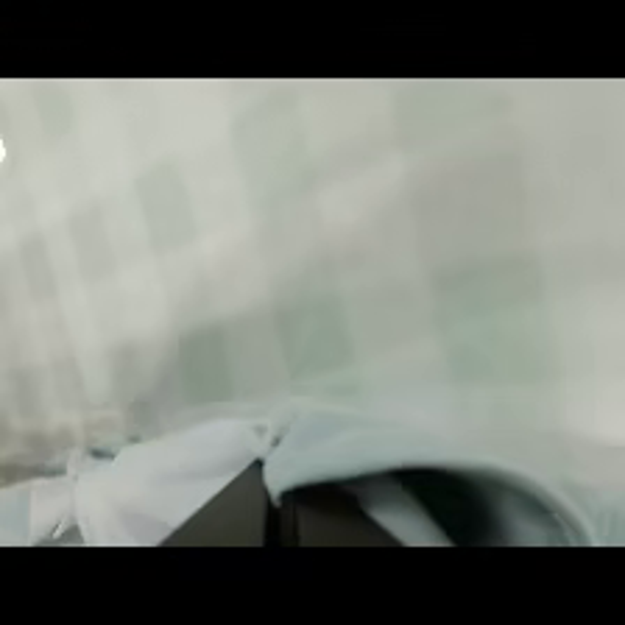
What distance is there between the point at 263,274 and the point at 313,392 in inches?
2.21

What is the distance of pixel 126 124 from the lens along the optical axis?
1.064ft

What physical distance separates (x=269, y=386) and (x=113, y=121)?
0.161 meters

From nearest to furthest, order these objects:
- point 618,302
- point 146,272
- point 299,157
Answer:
point 618,302
point 299,157
point 146,272

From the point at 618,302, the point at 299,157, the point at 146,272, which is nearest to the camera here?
the point at 618,302

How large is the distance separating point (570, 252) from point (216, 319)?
0.569ft

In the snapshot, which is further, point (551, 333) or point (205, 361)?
point (205, 361)

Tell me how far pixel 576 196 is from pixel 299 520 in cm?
11.8

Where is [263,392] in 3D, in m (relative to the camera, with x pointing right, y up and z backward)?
(-0.004, -0.021, -0.304)

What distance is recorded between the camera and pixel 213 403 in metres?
0.335

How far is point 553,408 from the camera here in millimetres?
200

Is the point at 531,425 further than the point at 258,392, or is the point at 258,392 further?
the point at 258,392

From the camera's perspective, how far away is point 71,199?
384 millimetres

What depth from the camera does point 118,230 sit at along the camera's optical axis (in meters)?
0.356

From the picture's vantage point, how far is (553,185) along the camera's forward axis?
0.182m

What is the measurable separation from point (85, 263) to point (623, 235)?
0.304 m

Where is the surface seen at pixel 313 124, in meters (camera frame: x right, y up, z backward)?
(0.016, 0.084, -0.240)

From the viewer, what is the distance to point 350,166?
23.3 cm

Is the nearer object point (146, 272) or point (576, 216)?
point (576, 216)

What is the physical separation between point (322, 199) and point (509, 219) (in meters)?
0.076

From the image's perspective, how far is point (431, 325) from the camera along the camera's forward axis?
22.5 centimetres

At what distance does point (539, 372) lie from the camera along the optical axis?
0.656 feet

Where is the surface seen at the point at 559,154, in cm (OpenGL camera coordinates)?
(8.0, 5.4, -17.9)
